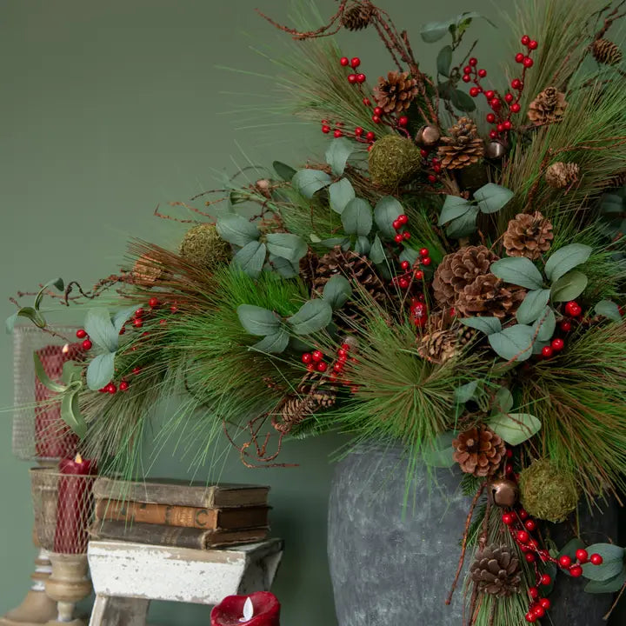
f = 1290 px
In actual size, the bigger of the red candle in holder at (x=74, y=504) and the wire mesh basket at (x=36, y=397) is the wire mesh basket.
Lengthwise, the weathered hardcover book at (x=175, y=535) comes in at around 0.2m.
